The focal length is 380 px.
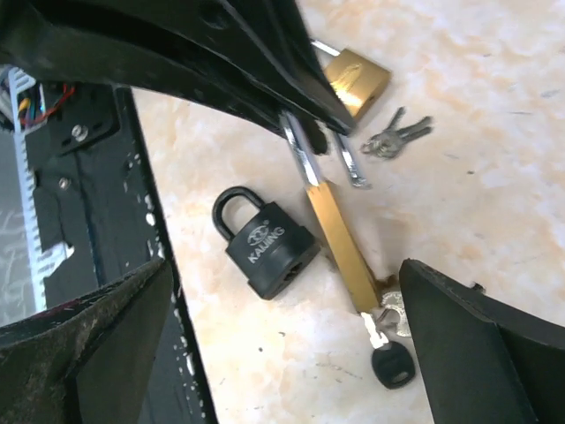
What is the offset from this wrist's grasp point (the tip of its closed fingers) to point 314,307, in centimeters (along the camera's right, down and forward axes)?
(2.0, 4.7, 12.4)

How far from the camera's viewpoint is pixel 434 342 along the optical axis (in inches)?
4.45

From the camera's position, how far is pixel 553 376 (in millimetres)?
62

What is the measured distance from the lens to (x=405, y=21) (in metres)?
0.310

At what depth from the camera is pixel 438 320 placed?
0.364 feet

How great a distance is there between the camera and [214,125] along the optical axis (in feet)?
1.108

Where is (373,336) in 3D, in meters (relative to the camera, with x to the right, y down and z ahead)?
(0.062, 0.084, 0.256)

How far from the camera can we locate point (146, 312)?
124 millimetres

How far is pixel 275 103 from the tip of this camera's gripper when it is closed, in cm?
6.6

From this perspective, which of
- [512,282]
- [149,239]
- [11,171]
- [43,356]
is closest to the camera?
[43,356]

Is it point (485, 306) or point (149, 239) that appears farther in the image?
point (149, 239)

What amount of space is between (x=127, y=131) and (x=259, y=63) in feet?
0.876

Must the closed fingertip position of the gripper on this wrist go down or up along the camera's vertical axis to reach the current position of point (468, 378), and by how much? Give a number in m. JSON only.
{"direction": "down", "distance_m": 0.020}

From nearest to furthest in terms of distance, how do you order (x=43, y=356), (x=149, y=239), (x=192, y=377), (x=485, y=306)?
(x=43, y=356) < (x=485, y=306) < (x=192, y=377) < (x=149, y=239)

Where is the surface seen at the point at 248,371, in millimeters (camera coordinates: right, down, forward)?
(-24, 115, 275)

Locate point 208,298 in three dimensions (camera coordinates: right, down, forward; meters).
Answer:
(-0.057, 0.067, 0.299)

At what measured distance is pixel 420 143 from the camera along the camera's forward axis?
0.281 metres

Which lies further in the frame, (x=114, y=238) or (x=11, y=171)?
(x=11, y=171)

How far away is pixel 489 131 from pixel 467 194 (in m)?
0.051

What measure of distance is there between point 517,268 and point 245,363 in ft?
0.649

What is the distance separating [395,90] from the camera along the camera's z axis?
0.973 ft

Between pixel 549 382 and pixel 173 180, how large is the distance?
312 mm

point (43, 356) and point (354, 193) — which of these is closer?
point (43, 356)

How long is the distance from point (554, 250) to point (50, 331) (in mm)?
274

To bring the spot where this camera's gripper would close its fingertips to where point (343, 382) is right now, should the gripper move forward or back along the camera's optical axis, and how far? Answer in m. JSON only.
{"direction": "forward", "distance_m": 0.106}

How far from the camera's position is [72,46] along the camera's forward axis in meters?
0.112

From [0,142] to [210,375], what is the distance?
1.076 ft
